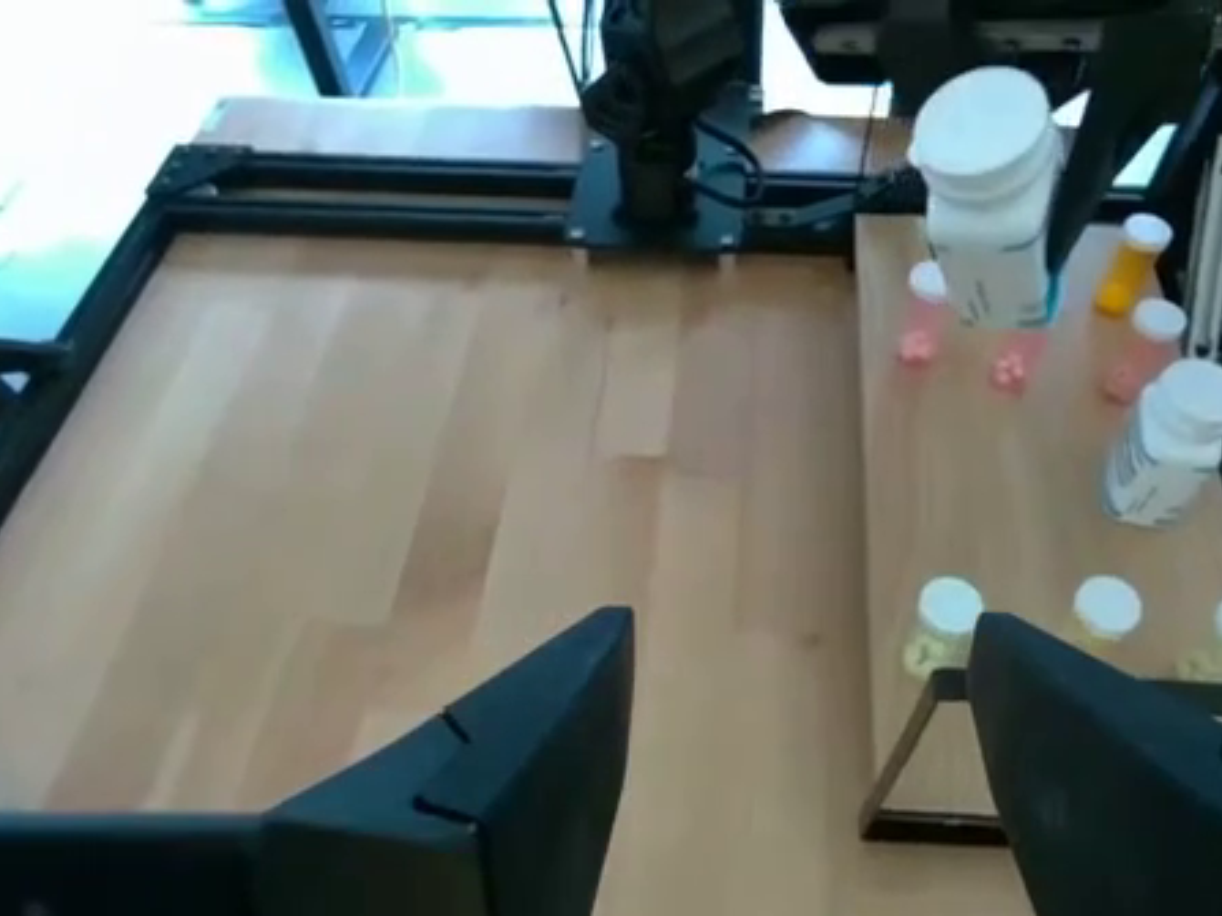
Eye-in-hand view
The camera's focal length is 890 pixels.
length estimate for the white bottle seen at [1165, 455] - 9.1 cm
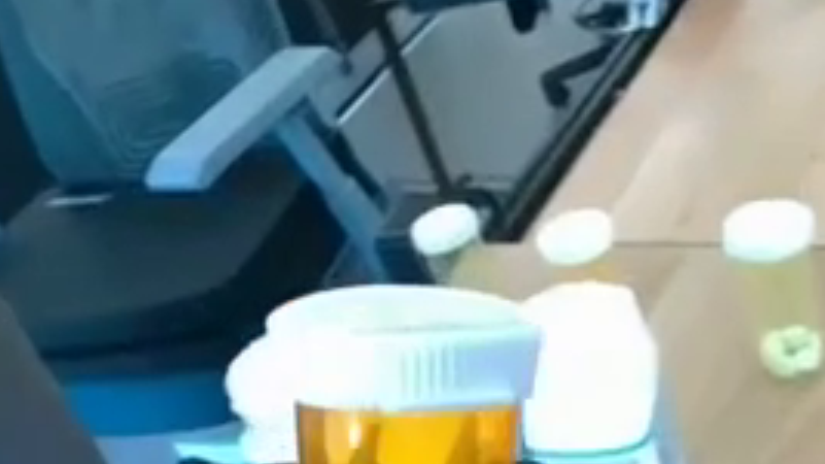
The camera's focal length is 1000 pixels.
length estimate for the round ribbed cap seen at [397, 351] - 2.4 cm
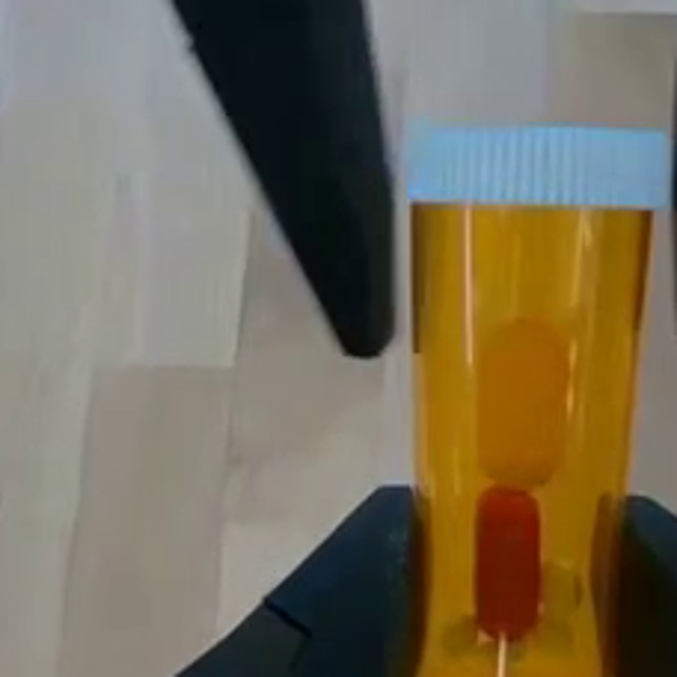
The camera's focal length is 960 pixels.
length estimate for the white ribbed cap seen at [479, 167] - 2.6 cm
